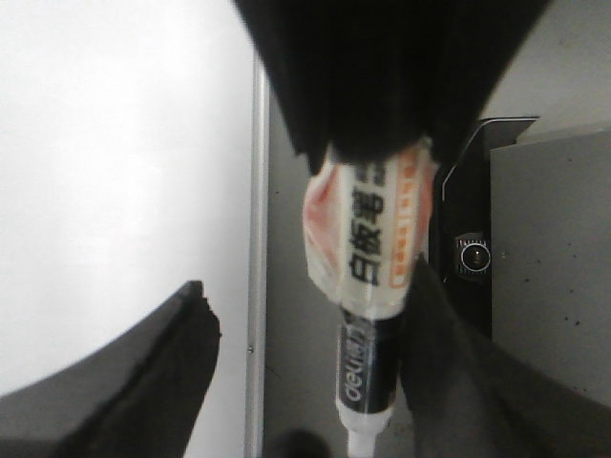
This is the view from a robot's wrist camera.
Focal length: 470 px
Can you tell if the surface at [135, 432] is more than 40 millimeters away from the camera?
Yes

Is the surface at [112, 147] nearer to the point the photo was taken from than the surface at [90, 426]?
No

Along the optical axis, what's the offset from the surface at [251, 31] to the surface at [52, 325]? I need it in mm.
Roughly 201 millimeters

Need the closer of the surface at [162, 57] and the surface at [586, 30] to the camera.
The surface at [162, 57]

